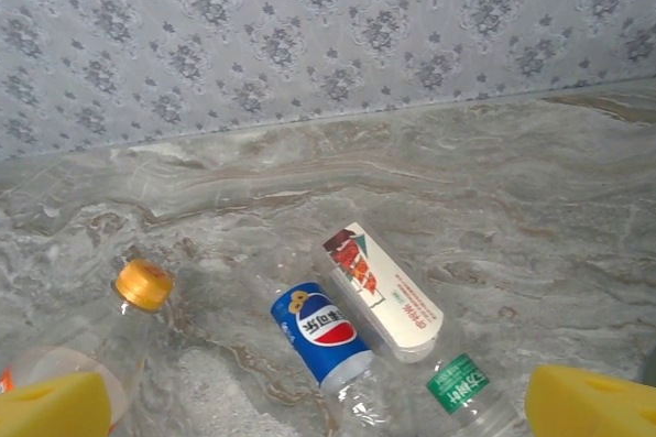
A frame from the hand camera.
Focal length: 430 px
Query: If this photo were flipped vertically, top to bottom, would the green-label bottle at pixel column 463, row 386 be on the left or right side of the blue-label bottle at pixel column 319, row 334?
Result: Right.
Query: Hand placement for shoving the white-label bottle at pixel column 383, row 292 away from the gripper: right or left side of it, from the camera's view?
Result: Left.
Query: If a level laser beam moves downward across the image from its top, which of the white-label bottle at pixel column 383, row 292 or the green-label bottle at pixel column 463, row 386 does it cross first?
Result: The white-label bottle.
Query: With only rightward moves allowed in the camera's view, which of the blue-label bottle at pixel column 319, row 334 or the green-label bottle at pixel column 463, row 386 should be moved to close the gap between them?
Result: The blue-label bottle.
